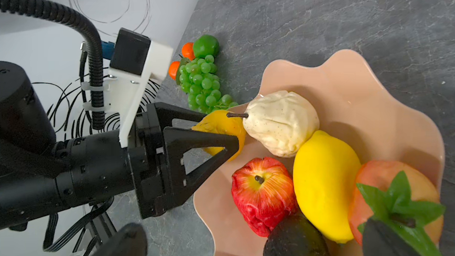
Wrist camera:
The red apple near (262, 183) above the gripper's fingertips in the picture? yes
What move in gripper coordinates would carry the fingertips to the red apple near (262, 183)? 0.011 meters to the right / 0.096 meters down / 0.117 meters forward
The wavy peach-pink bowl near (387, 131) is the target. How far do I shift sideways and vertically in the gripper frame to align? 0.118 meters to the right / 0.037 meters down
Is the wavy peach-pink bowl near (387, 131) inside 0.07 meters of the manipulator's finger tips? no
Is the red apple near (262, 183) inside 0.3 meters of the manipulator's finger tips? yes
